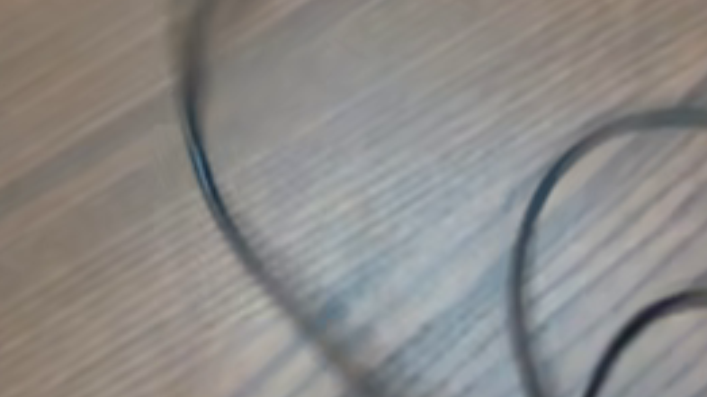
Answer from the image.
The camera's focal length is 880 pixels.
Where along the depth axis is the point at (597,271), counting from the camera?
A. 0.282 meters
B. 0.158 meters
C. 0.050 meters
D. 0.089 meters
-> A
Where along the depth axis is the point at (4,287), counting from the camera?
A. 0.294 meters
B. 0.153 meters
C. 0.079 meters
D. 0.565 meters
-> A
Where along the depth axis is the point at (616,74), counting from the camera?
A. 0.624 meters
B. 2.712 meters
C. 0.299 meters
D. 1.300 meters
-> C
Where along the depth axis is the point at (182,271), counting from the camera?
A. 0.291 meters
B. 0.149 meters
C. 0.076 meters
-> A
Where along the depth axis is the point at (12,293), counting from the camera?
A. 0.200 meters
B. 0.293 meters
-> B
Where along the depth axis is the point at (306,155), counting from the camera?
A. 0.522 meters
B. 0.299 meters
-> B
